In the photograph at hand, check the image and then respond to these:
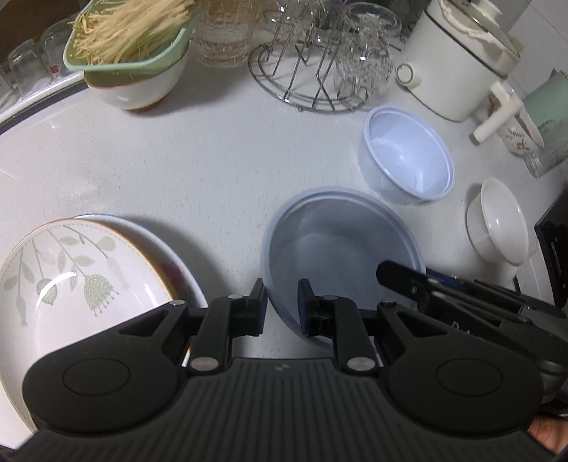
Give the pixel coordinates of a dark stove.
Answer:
(554, 249)

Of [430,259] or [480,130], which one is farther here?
[480,130]

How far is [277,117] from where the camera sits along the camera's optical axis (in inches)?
10.92

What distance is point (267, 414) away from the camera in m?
0.044

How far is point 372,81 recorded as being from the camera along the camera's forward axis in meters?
0.252

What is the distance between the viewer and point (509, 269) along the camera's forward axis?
0.906 ft

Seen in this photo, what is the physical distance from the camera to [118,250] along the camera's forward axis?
0.152m

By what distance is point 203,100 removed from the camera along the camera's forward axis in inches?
10.55

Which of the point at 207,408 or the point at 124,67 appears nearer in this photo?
the point at 207,408

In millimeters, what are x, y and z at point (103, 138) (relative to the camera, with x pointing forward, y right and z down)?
(227, -193, -91)

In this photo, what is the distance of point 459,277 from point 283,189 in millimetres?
221

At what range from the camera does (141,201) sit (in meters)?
0.213

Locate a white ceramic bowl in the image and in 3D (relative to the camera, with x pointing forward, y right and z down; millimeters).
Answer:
(497,224), at (287, 303, 1)

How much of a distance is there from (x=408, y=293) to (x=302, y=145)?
180 mm

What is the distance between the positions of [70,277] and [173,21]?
215mm

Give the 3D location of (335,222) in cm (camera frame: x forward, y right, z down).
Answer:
(20.1, 4.0, -0.1)

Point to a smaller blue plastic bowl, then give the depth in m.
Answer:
(407, 156), 0.295 m

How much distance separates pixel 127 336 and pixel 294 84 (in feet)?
1.059

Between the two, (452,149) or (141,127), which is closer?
(141,127)

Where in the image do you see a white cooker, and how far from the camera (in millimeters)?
(458,60), 255 millimeters

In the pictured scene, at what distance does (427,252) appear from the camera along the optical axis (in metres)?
0.252
